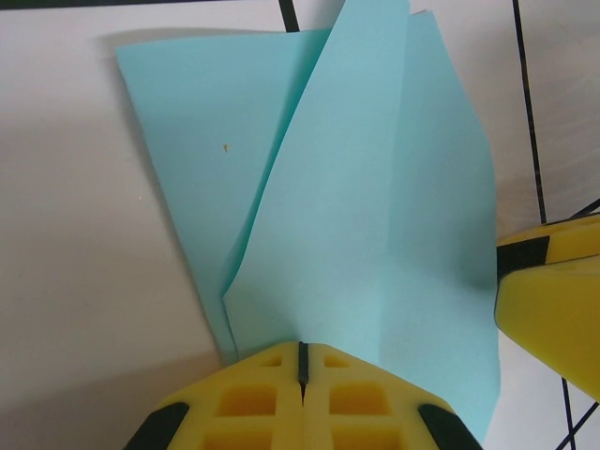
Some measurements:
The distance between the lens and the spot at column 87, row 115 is 7 cm.
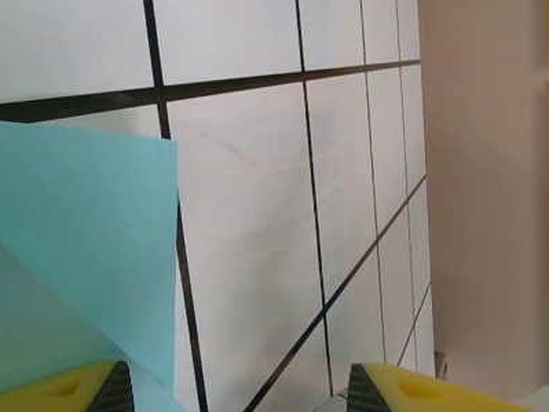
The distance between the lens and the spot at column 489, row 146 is 53 cm.
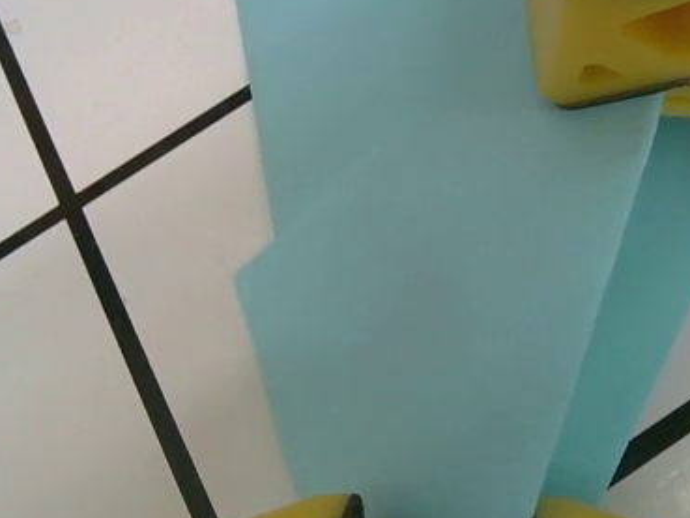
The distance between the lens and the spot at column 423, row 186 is 13 cm.
